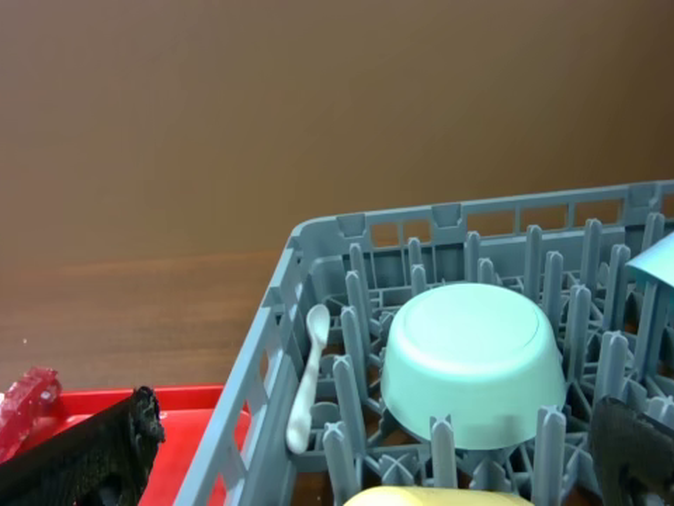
**Depth to pixel (77, 236), please.
1) 1457 mm 2) 703 mm 3) 3019 mm 4) 340 mm**
2

**What's the z-distance of pixel (632, 135) from the camera?
1) 526 mm 2) 287 mm 3) 157 mm**
1

**is pixel (673, 113) further away than 800 mm from cam
1) Yes 2) No**
2

**How much farther off is pixel (341, 179) than pixel (306, 378)?
1) 262 mm 2) 444 mm**
1

